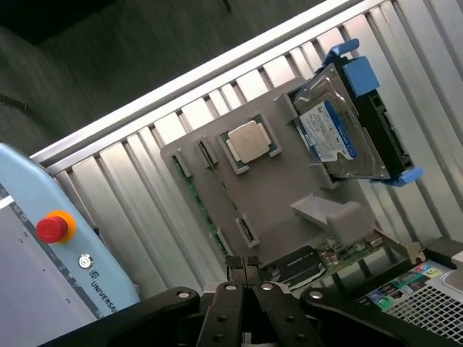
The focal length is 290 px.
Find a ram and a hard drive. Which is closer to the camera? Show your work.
Ram: at (193, 196), depth ≈ 34.4 cm
Hard drive: at (336, 134), depth ≈ 26.4 cm
Depths: 26.4 < 34.4
Closer to the camera: hard drive
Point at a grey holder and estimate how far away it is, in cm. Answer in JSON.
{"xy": [283, 196], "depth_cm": 36.6}
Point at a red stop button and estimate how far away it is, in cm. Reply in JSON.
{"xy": [53, 228], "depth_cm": 30.1}
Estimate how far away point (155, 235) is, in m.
0.367
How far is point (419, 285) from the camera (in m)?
0.331
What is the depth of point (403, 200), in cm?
37.9
